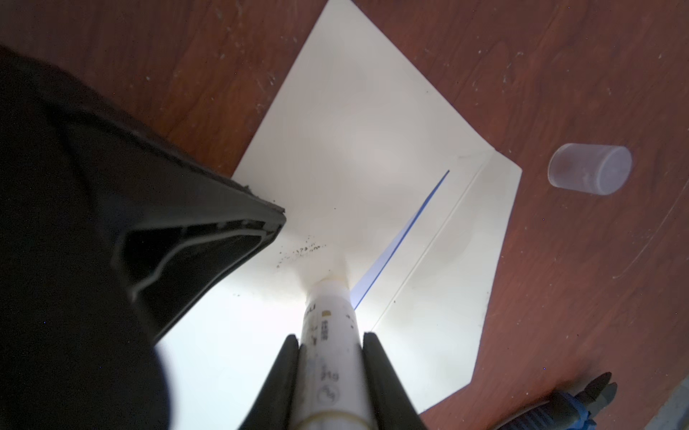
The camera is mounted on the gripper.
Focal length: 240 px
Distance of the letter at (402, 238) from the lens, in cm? Roughly 13.7 centimeters.
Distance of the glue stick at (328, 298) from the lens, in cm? Roughly 10.9 centimeters.
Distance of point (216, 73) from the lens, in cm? Roughly 9.6 centimeters.
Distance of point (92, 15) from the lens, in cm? Roughly 8.3 centimeters.
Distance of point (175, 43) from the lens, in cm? Roughly 9.1 centimeters.
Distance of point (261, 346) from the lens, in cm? Roughly 13.5 centimeters.
